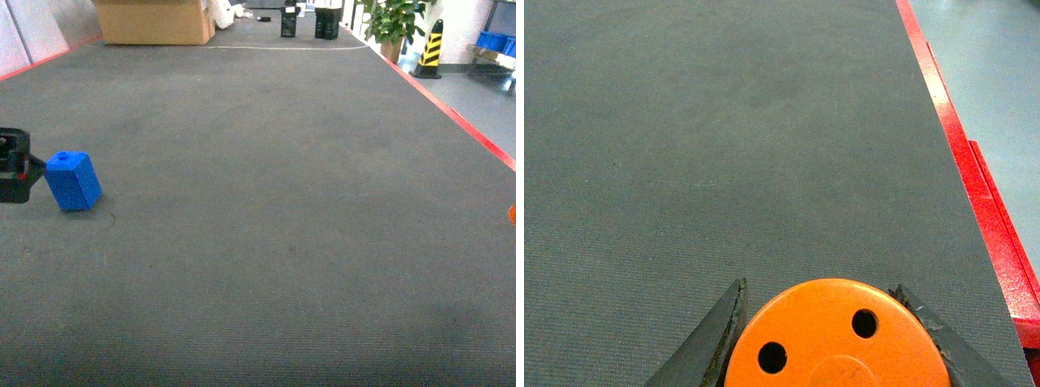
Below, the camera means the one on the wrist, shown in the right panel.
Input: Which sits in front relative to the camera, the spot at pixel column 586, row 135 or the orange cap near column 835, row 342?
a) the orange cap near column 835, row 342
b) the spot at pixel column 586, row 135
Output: a
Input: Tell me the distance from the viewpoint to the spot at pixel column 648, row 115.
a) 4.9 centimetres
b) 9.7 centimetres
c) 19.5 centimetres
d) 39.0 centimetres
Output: d
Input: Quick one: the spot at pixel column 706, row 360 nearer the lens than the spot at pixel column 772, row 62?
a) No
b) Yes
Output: b
